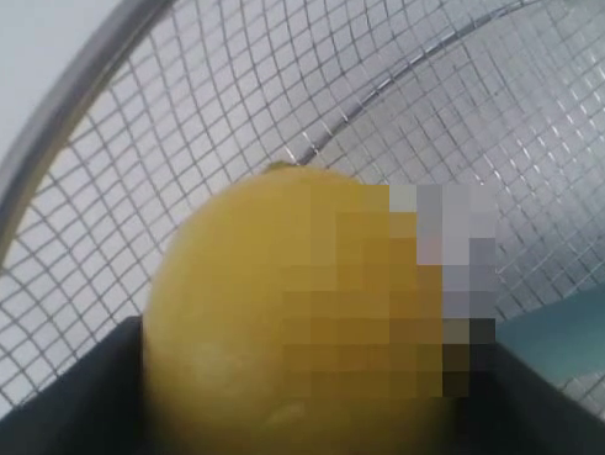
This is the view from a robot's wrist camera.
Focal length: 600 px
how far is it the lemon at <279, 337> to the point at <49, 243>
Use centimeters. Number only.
10.5
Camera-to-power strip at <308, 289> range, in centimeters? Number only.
not in frame
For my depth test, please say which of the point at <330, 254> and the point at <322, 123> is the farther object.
point at <322, 123>
